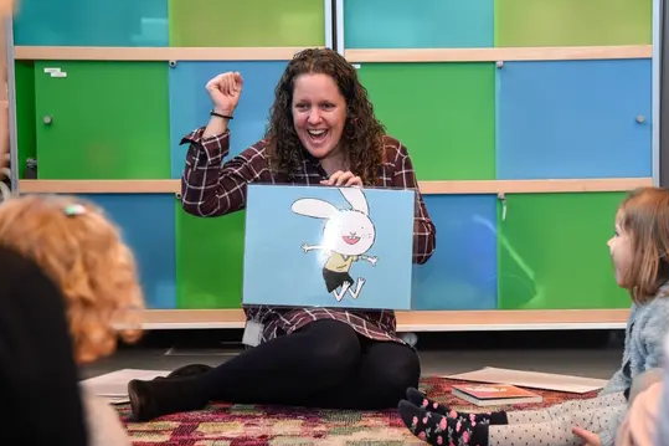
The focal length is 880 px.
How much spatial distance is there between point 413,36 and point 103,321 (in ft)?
6.65

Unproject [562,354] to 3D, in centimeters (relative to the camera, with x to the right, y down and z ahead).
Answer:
(74, 43, 284)

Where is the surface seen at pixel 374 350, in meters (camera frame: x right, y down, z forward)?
(0.09, 0.29, 2.03)

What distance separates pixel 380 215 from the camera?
2.10 m

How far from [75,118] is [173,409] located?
1.22 m

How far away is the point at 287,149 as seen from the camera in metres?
2.18

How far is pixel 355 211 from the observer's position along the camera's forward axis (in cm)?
210

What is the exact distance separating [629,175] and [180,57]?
1472 millimetres

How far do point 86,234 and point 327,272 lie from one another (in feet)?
3.87

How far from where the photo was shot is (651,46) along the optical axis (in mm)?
2726

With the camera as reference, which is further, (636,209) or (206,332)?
(206,332)

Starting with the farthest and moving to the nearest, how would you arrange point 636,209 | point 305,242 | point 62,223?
point 305,242, point 636,209, point 62,223

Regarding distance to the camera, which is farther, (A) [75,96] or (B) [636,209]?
(A) [75,96]

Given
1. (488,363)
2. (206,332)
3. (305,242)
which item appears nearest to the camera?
(305,242)

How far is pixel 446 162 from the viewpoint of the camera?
281cm

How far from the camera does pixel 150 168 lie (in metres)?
2.85

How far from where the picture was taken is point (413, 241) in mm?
2147

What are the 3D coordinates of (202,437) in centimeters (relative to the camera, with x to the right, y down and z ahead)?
(-26, 43, 176)

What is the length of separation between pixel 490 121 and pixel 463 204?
0.92 feet

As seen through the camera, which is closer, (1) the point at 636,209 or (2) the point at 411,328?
(1) the point at 636,209

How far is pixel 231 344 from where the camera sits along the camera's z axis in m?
3.05

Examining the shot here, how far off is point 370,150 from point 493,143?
2.50ft

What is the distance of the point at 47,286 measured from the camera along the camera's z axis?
59 centimetres
